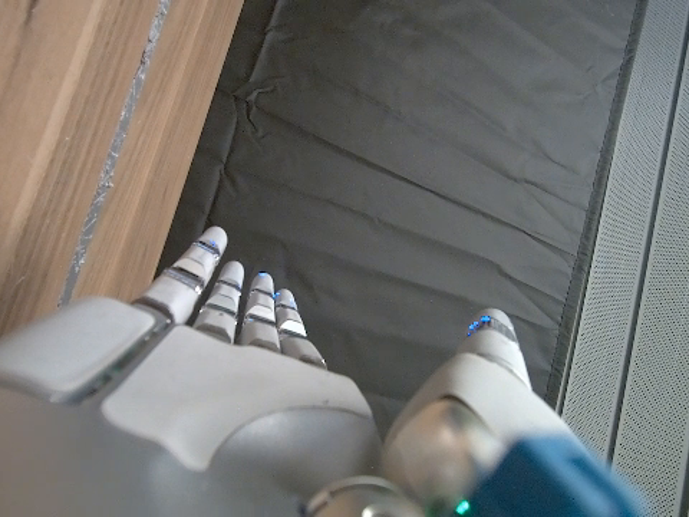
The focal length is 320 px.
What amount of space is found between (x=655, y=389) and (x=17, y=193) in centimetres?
165.2

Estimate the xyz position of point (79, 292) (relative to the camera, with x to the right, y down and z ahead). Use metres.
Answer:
(-0.229, 0.027, 0.257)

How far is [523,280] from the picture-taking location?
27.67 inches

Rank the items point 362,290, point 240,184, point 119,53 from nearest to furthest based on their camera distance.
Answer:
point 119,53 → point 240,184 → point 362,290

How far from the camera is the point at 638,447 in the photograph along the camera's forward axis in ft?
3.83

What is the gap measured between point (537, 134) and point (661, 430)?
105.6cm

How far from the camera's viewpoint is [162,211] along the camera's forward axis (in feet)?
1.39

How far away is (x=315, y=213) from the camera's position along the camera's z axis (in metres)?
0.57

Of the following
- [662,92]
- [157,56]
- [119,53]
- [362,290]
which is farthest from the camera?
[662,92]

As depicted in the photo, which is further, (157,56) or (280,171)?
(280,171)

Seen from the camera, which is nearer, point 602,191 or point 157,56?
point 157,56

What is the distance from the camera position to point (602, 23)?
0.81 meters

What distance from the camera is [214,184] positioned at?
517mm

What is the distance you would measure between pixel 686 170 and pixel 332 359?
1.54 m

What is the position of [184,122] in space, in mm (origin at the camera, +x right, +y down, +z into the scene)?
(-212, -165, 411)

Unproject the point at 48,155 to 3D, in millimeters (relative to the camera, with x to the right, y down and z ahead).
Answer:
(-173, -56, 174)

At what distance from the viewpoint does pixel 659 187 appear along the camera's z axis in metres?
1.37

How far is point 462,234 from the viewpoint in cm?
66.1

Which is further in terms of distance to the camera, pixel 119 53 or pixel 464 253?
pixel 464 253

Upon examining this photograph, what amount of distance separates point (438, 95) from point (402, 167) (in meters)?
0.16

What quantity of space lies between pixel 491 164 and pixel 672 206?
1095mm

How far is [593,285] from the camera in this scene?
58.07 inches

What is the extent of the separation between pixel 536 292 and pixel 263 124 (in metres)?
0.63
